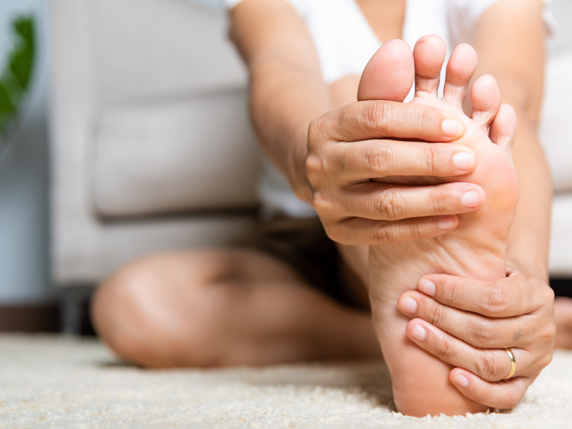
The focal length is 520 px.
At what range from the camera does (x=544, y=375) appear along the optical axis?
0.53m

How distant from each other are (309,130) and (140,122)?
86 centimetres

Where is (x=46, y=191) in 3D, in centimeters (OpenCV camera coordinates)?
(-77, -7, 163)

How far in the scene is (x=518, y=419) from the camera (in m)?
0.33

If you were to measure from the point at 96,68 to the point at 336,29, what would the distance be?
2.56ft

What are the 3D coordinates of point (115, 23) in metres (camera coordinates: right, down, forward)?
(-0.43, -0.48, 1.29)

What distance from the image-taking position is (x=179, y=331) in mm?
689

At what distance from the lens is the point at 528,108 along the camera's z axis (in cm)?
51

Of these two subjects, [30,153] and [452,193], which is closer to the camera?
[452,193]

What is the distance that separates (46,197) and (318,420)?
1.53m

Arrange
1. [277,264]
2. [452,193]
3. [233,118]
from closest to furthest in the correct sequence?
[452,193]
[277,264]
[233,118]

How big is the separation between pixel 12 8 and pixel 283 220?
146cm

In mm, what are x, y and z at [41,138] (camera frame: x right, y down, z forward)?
(-795, -248, 1656)

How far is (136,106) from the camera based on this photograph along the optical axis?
116cm

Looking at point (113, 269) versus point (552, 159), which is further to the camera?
point (113, 269)

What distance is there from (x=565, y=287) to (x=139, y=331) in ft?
2.34

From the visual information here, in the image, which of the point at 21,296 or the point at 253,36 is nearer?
the point at 253,36

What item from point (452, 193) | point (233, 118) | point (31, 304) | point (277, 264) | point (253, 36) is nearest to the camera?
point (452, 193)

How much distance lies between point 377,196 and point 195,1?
150cm

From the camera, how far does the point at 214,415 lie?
361 millimetres

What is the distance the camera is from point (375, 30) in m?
0.66

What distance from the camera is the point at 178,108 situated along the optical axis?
3.68 feet

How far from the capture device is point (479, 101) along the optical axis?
337 mm
